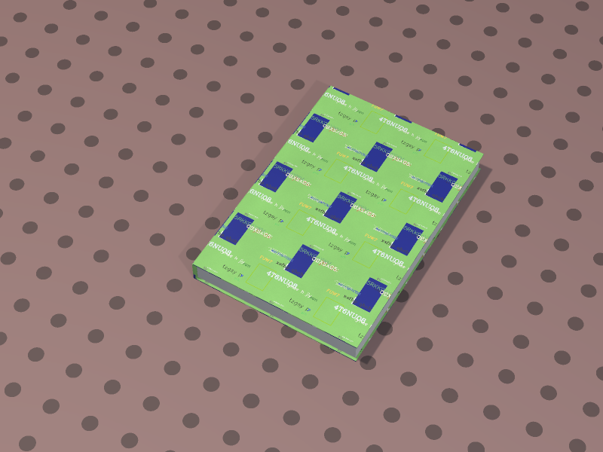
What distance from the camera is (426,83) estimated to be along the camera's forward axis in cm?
104.8

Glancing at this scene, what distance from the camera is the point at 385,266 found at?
92.3 cm

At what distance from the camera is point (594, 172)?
997 millimetres

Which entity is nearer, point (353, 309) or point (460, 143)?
point (353, 309)

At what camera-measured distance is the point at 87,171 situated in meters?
0.995

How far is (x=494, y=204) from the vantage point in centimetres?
97.9

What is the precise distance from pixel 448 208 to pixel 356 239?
0.073 m

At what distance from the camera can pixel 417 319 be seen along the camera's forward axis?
0.920 m

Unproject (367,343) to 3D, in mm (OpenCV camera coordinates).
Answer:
(46, 82, 908)

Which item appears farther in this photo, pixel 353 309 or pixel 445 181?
pixel 445 181

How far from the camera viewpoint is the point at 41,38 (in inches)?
42.30

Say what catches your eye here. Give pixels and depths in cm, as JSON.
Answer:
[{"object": "book", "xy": [339, 221], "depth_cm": 94.6}]

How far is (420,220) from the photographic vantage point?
94.6cm

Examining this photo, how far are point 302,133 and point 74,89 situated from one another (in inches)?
7.63

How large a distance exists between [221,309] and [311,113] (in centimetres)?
18.0

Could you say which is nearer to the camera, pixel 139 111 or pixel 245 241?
pixel 245 241

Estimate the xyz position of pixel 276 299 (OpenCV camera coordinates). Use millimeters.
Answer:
(-18, 51, 906)

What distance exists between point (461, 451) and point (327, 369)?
0.108 meters
